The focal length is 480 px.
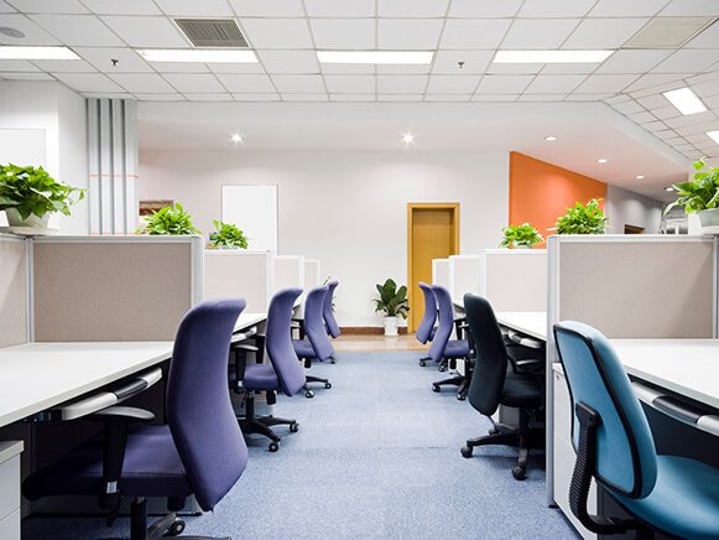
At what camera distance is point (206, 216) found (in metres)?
6.63

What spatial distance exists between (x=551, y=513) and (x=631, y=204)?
8636 mm

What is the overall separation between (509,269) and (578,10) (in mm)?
2005

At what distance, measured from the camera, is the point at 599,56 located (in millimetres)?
4095

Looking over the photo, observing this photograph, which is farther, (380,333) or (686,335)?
(380,333)

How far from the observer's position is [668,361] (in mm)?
1243

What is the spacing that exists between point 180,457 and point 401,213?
18.9 ft

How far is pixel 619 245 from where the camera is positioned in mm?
1662

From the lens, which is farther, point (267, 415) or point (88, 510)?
point (267, 415)

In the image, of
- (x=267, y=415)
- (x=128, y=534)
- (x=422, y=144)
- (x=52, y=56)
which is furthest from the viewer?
(x=422, y=144)

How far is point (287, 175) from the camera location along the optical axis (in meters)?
6.61

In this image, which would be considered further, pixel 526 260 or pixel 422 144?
pixel 422 144

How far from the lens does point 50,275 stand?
1.70 m

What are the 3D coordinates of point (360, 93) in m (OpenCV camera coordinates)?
(0.01, -1.85, 5.05)

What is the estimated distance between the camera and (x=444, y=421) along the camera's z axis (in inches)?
104

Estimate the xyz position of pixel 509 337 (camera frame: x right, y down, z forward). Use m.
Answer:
(0.65, 0.29, 2.09)

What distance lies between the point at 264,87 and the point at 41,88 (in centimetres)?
215

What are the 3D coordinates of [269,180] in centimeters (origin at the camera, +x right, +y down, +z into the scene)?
(-124, -123, 661)

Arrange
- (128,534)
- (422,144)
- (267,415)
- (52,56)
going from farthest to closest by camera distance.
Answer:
(422,144), (52,56), (267,415), (128,534)

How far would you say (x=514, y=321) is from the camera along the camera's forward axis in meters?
2.18

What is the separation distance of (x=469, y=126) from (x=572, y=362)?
4882mm

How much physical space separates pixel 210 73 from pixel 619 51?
141 inches

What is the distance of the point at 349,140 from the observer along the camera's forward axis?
605cm
